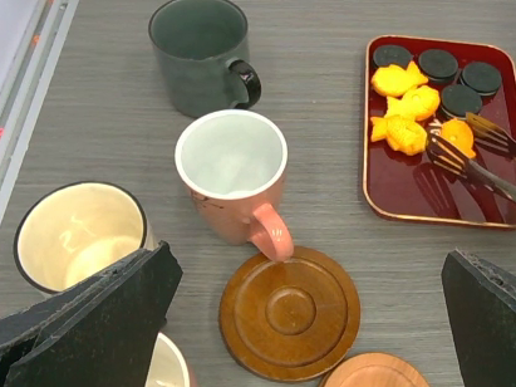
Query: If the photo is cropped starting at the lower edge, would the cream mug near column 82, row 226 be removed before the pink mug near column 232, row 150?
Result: yes
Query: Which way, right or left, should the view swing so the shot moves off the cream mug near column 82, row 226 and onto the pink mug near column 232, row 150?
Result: right
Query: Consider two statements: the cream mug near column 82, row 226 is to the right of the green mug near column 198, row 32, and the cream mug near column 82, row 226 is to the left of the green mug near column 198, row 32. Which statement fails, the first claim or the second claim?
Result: the first claim
